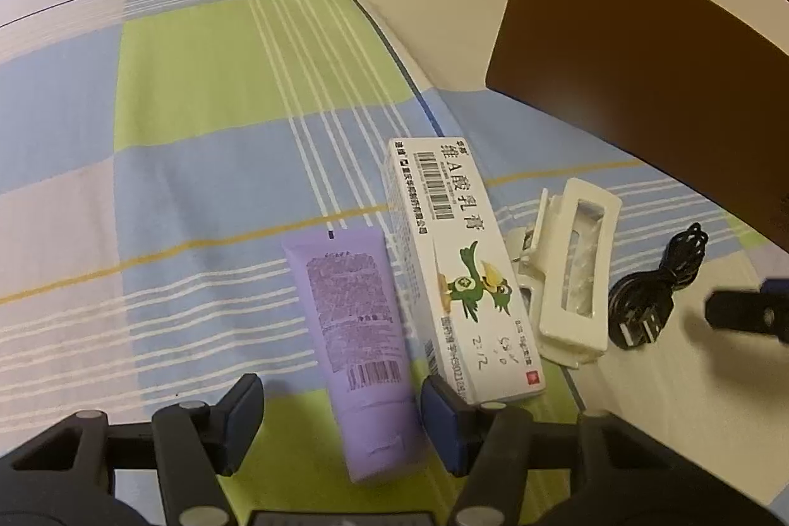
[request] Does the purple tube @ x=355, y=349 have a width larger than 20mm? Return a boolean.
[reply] true
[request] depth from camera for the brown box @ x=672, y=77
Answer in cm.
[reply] approximately 19.1cm
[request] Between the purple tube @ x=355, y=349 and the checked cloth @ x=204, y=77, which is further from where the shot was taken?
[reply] the checked cloth
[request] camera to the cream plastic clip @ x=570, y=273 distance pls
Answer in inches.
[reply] approximately 7.2in
